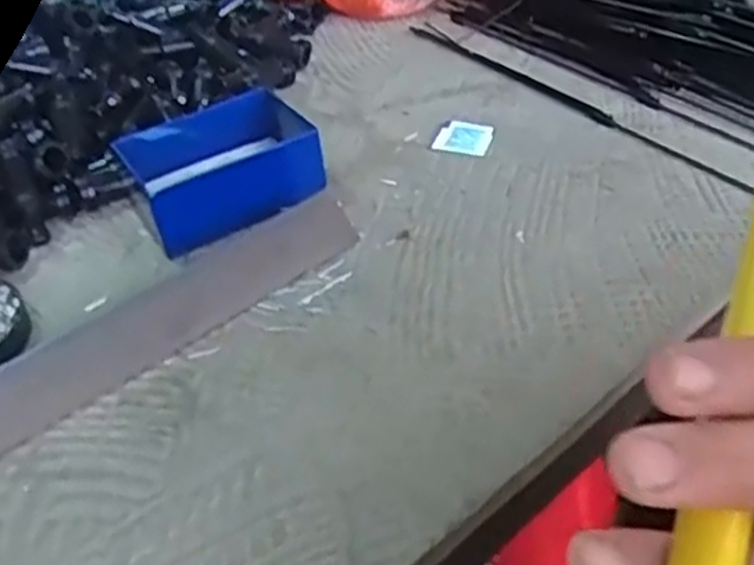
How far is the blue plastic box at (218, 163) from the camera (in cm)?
53.9
